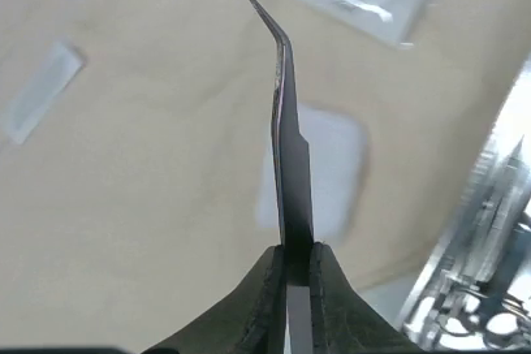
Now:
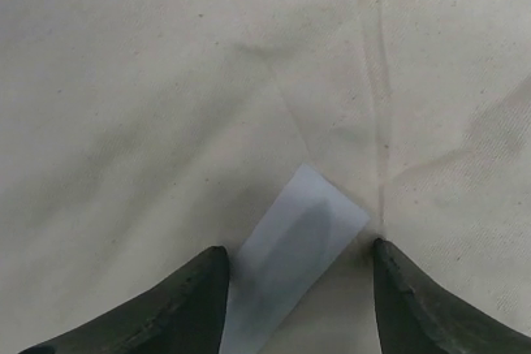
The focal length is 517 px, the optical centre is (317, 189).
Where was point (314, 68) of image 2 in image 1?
out of view
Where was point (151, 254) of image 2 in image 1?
[13, 62]
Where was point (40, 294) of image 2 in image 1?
out of view
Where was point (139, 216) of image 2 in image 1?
[11, 43]
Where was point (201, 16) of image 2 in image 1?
out of view
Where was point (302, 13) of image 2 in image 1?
out of view
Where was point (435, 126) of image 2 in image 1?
[131, 14]
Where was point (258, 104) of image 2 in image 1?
out of view
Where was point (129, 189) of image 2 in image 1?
[8, 30]
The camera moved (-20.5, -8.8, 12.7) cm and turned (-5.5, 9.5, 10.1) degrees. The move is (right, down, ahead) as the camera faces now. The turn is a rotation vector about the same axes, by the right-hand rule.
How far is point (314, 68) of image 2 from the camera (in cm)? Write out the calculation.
Same point in image 1: out of view, so can't triangulate
Depth ~ 13.4 cm
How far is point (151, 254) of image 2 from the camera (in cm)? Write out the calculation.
Same point in image 1: (13, 62)
Lens distortion: small
With the camera's turn undone = (13, 62) rotated by (5.5, -9.5, -10.1) degrees = (-153, 61)
Parallax in x = -153 - 151 = -304 px
Pixels from centre = -153 - 317 = -470 px
Depth = (focal length * move right - pixels from centre * move ahead) / parallax = (517 * (-20.5) - (-470) * 12.7) / (-304) = (-10598.5 - (-5969)) / (-304) = -4629.5 / (-304) = 15.2 cm
